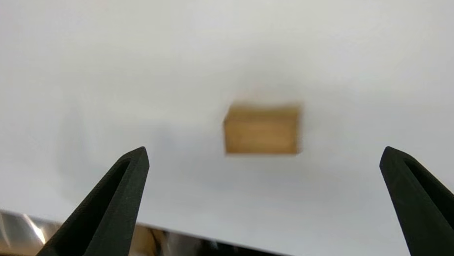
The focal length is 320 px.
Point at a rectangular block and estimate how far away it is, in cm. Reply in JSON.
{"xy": [260, 126], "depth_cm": 25.1}
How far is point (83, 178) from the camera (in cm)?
33.3
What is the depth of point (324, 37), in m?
0.257
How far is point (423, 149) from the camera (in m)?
0.267
